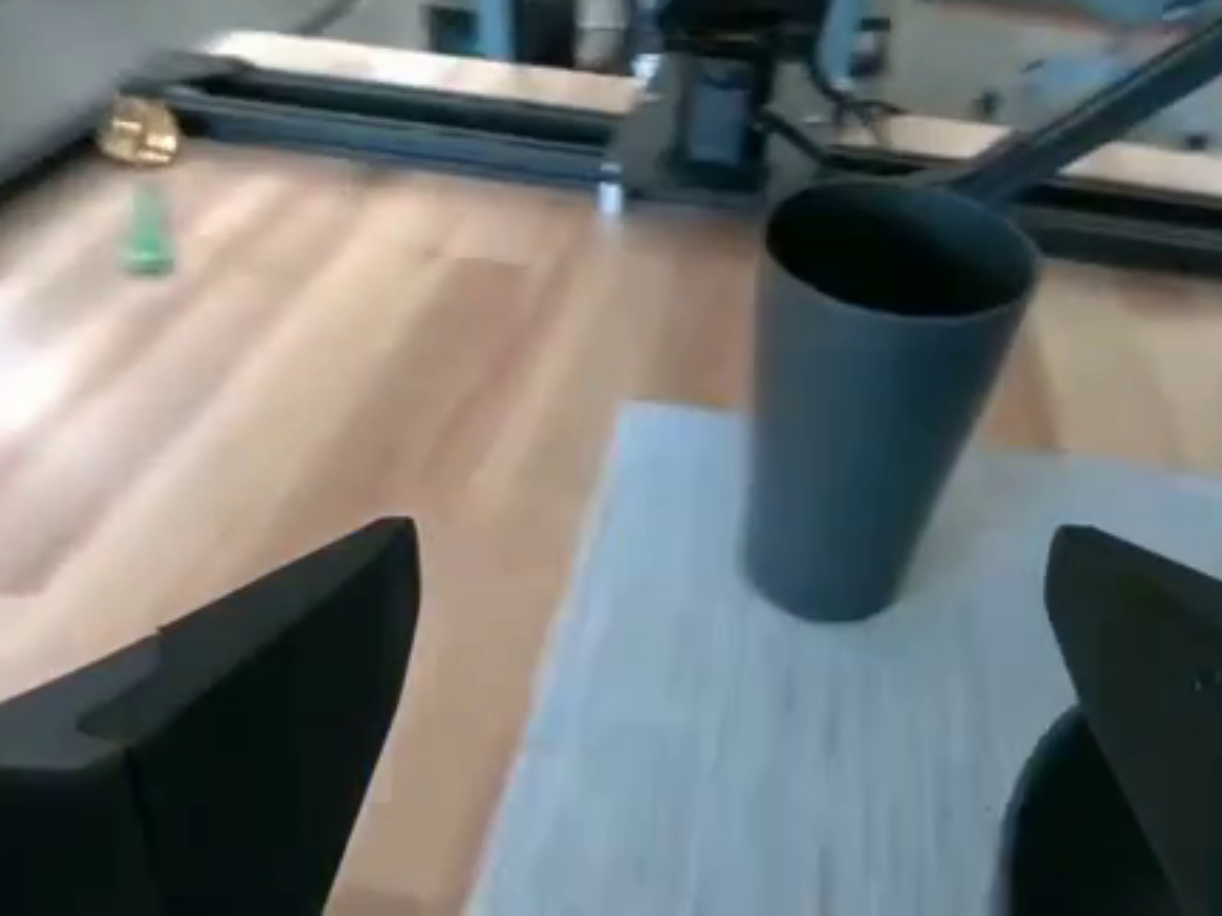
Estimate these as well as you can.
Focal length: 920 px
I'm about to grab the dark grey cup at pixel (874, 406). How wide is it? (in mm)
~62 mm
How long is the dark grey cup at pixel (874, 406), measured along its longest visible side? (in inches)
~5.6 in
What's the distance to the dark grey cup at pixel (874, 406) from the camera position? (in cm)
~24.4 cm
